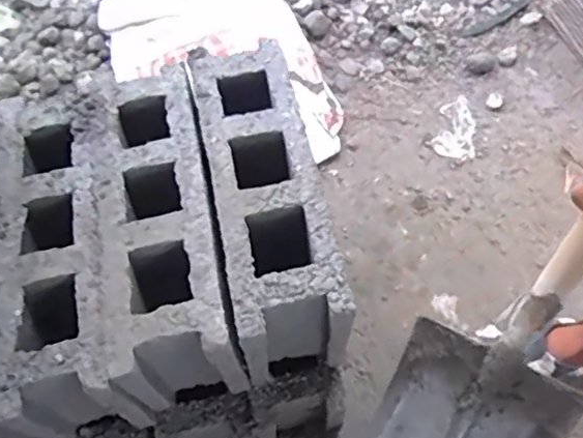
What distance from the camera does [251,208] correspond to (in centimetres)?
64.9

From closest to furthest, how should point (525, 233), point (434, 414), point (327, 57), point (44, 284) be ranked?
point (44, 284), point (434, 414), point (525, 233), point (327, 57)

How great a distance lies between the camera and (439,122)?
4.032 ft

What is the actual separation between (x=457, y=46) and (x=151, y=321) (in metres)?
1.042

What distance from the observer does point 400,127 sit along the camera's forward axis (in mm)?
1235

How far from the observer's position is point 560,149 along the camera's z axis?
1.177 m

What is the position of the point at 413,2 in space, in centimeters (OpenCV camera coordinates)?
(30.0, -53.1, 141.5)

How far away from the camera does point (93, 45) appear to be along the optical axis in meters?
1.381

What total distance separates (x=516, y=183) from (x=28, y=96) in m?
1.061

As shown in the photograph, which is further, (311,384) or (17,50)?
(17,50)

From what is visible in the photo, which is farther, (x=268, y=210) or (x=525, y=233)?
(x=525, y=233)

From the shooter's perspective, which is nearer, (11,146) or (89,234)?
(89,234)

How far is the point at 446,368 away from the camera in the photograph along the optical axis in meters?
0.805

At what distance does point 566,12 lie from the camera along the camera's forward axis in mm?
1336

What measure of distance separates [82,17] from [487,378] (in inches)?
48.45

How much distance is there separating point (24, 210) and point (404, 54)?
0.941 meters

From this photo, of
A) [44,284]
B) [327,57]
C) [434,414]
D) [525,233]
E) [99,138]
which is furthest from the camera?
[327,57]

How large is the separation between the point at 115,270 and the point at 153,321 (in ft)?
0.245

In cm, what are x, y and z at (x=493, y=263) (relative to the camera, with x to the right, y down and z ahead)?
(36.9, 8.1, 107.2)

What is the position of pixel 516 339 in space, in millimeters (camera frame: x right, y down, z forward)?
(265, 141, 694)

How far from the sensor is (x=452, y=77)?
128.6cm

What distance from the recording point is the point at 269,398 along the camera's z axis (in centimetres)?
75.9

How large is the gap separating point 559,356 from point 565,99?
60.6 centimetres
